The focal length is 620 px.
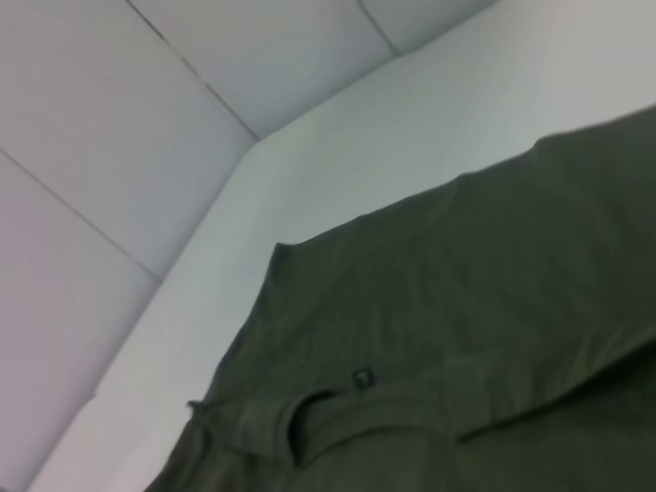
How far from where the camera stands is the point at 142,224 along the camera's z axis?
1.058m

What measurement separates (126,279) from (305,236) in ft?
1.316

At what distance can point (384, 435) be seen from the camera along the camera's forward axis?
0.428 meters

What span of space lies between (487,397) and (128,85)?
905mm

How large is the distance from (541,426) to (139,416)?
0.539 metres

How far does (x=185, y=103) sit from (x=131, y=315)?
0.408 metres

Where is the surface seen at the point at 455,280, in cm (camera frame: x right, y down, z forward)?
(9.7, 2.6, 49.3)

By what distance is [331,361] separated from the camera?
53.6 cm

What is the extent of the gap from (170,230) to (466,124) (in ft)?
2.009

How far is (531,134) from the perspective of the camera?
569 mm

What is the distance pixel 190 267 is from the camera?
100.9 cm

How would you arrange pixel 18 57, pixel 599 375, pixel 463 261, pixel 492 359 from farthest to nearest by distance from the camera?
pixel 18 57
pixel 463 261
pixel 492 359
pixel 599 375

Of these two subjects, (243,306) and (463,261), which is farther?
(243,306)

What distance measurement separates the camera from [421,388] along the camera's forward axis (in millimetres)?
434

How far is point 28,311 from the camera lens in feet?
2.950

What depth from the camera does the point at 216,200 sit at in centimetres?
116.6

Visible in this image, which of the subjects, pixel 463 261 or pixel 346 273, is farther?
pixel 346 273

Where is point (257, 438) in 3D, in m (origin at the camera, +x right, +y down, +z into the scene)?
(-0.065, 0.163, 0.533)

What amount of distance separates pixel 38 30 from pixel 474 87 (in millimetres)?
685

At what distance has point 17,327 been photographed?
0.884m

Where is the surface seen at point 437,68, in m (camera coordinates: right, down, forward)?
(0.142, -0.248, 0.858)

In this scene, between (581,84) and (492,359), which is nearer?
(492,359)

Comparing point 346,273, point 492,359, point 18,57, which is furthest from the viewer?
point 18,57
